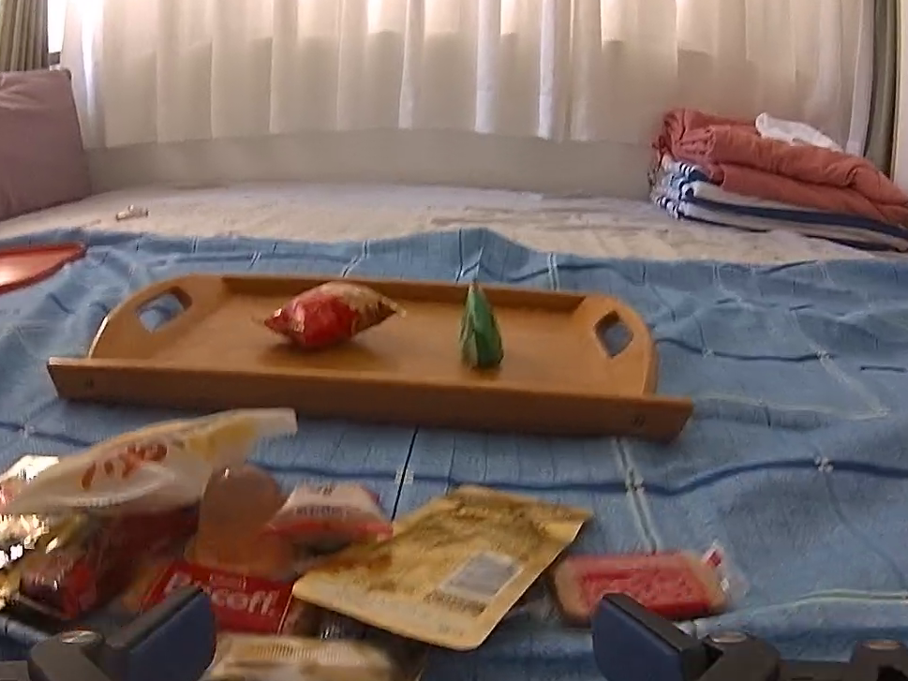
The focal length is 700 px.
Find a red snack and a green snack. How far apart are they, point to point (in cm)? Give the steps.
Red snack: at (334, 311), depth ≈ 46.2 cm
Green snack: at (480, 336), depth ≈ 43.6 cm
Offset across the image ≈ 9.6 cm
Depth offset = 46.2 - 43.6 = 2.6 cm
Distance = √(offset across the image² + depth offset²) = √(9.6² + 2.6²) = 9.9 cm
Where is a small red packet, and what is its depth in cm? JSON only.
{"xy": [245, 602], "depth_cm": 22.3}
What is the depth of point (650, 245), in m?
1.035
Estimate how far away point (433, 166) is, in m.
1.699
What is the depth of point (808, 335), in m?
0.546
